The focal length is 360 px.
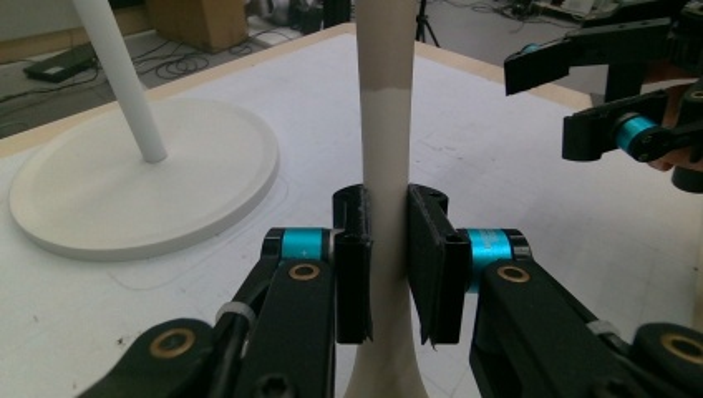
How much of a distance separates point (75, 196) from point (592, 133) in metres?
0.339

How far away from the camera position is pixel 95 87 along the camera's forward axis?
1.752 m

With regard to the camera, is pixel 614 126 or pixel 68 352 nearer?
pixel 614 126

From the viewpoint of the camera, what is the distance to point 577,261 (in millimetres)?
265

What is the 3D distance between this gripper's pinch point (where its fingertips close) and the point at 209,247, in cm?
18.5

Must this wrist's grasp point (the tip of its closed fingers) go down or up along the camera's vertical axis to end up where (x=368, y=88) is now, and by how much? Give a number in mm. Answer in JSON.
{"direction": "up", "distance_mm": 35}

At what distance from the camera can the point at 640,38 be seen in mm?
195

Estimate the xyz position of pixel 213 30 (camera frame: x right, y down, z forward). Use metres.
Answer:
(-0.776, -0.943, 2.005)

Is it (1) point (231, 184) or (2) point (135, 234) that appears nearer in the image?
(2) point (135, 234)

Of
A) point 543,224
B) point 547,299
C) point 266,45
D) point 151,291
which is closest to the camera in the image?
point 547,299

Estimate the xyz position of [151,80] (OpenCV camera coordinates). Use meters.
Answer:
(-1.026, -0.608, 1.834)

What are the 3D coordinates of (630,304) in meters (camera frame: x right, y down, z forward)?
(0.187, 0.071, 0.239)

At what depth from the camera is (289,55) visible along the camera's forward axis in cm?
51.3

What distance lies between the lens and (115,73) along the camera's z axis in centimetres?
25.4

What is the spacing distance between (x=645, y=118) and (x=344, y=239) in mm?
155

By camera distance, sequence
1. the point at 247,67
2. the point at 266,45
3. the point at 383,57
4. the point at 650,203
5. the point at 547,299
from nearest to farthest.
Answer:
the point at 547,299
the point at 383,57
the point at 650,203
the point at 247,67
the point at 266,45

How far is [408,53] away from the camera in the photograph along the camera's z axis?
9.3 centimetres

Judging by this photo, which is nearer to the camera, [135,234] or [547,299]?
[547,299]

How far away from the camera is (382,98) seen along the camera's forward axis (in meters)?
0.090

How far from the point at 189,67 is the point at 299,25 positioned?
740 mm

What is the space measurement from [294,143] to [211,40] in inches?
79.13

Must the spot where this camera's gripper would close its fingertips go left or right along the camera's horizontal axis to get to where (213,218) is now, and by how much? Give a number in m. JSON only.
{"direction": "left", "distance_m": 0.111}

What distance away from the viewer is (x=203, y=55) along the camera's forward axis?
2082 mm

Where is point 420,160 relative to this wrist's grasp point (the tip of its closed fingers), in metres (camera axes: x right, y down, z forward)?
(0.056, -0.045, 0.232)

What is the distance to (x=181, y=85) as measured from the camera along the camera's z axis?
452 millimetres

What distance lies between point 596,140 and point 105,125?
0.397 metres

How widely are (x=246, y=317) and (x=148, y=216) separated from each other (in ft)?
0.780
